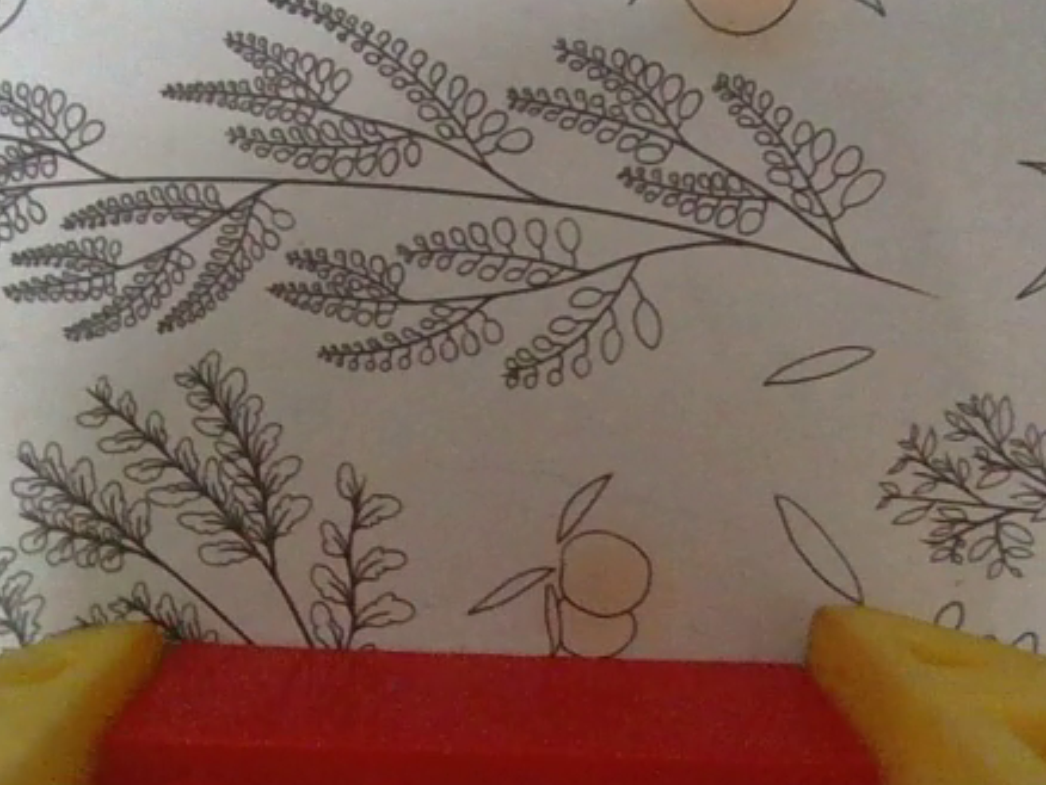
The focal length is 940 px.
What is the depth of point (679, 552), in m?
0.094
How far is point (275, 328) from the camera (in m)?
0.093
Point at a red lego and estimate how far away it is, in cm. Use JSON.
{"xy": [259, 764], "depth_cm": 7.6}
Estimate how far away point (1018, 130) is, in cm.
9.1
